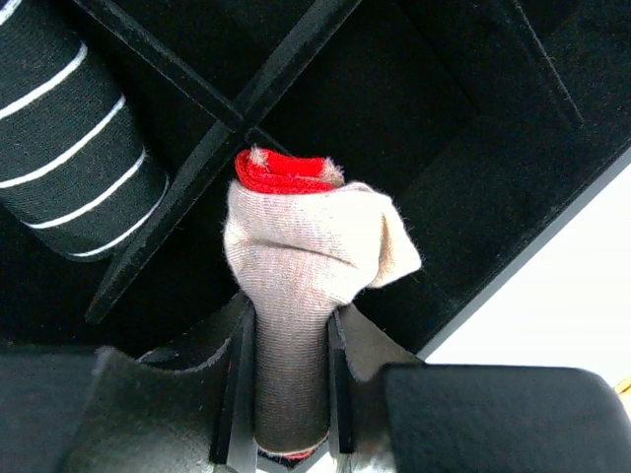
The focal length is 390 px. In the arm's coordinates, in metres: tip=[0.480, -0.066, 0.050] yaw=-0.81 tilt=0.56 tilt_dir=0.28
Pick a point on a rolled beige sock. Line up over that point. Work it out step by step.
Rolled beige sock: pixel (305, 256)
Spot straight below the gripper: (298, 284)
Offset right in the image ≈ -0.005 m
Offset up in the image ≈ 0.027 m
Image right, in the arm's axes = (cos(yaw), sin(yaw)) = (cos(-0.81), sin(-0.81)) = (0.689, -0.724)
Image up, in the arm's axes = (-sin(yaw), cos(yaw)) = (0.724, 0.689)
Move = offset right × image right + offset up × image up = -0.005 × (0.689, -0.724) + 0.027 × (0.724, 0.689) = (0.016, 0.022) m
New position = tip + move = (0.480, -0.066) + (0.016, 0.022) = (0.496, -0.044) m
Distance to move = √(0.016² + 0.022²) = 0.027 m
Lined up before moving (within 0.02 m)? 0.027 ≥ 0.02, so no
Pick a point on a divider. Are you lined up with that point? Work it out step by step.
Divider: pixel (162, 226)
Spot straight below the gripper: (298, 284)
Offset right in the image ≈ -0.045 m
Offset up in the image ≈ 0.033 m
Image right, in the arm's axes = (cos(yaw), sin(yaw)) = (cos(-0.81), sin(-0.81)) = (0.689, -0.724)
Image up, in the arm's axes = (-sin(yaw), cos(yaw)) = (0.724, 0.689)
Move = offset right × image right + offset up × image up = -0.045 × (0.689, -0.724) + 0.033 × (0.724, 0.689) = (-0.007, 0.055) m
New position = tip + move = (0.480, -0.066) + (-0.007, 0.055) = (0.473, -0.011) m
Distance to move = √((-0.007)² + 0.055²) = 0.055 m
Lined up (within 0.02 m)? 0.055 ≥ 0.02, so no
